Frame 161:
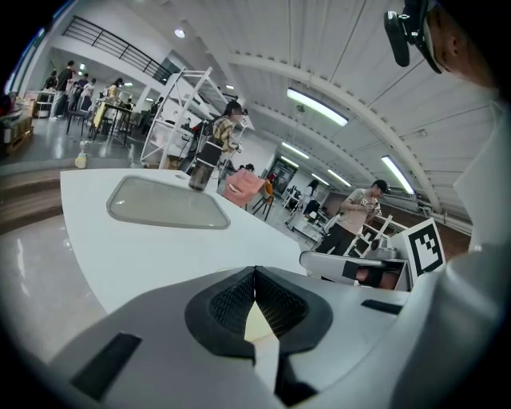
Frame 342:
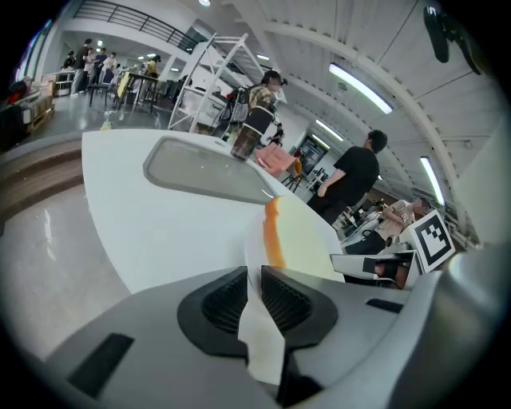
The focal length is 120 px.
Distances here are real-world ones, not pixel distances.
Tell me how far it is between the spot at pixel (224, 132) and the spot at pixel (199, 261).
Approximately 1.24 metres
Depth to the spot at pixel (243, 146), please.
Approximately 0.46 metres
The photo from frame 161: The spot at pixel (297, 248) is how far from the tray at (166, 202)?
Approximately 0.57 metres
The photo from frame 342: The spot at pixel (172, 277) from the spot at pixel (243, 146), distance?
Approximately 0.48 metres
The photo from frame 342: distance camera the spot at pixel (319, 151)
Approximately 4.37 metres
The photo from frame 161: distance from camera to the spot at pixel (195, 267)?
Approximately 0.21 metres
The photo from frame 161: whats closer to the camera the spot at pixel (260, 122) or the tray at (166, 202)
The tray at (166, 202)
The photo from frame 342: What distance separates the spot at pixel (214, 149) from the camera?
Approximately 0.42 metres
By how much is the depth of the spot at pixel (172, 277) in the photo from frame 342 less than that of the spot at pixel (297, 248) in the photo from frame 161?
0.45 metres
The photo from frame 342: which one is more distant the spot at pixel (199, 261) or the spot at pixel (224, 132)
The spot at pixel (224, 132)
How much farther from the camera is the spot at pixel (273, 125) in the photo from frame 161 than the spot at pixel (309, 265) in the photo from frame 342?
3.76 metres
